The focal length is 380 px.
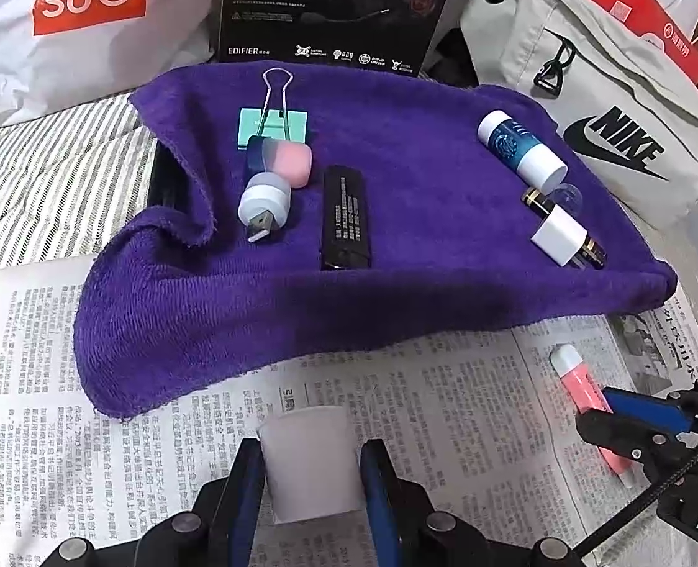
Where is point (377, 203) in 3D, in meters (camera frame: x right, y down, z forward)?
(0.016, -0.046, 0.216)

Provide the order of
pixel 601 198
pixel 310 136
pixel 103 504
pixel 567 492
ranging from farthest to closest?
pixel 601 198, pixel 310 136, pixel 567 492, pixel 103 504

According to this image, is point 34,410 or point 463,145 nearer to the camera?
point 34,410

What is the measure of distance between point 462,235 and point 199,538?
0.201 m

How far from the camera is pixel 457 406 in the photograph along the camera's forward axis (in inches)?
6.11

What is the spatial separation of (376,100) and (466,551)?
30.0 centimetres

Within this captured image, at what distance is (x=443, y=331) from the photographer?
0.177 meters

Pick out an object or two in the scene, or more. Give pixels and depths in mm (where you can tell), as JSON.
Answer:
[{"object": "pink-and-blue case", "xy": [283, 158], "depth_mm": 195}, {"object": "USB light", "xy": [263, 201], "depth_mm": 167}, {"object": "black stick", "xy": [346, 217], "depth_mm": 185}, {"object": "green binder clip", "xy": [273, 120], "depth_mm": 221}, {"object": "grey Nike bag", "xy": [596, 102]}, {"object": "white charger", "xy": [559, 231], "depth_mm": 217}]

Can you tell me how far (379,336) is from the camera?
0.157m

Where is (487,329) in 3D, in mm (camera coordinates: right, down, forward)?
(70, 21, 184)

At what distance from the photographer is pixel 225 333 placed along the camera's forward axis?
125 mm

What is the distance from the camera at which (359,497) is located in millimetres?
95

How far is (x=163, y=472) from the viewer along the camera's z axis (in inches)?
4.32

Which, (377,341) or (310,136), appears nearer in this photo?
(377,341)

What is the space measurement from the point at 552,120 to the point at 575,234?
17.6 cm

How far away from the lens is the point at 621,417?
5.58 inches

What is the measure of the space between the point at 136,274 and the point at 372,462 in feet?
0.317

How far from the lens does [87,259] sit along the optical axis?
0.503 ft
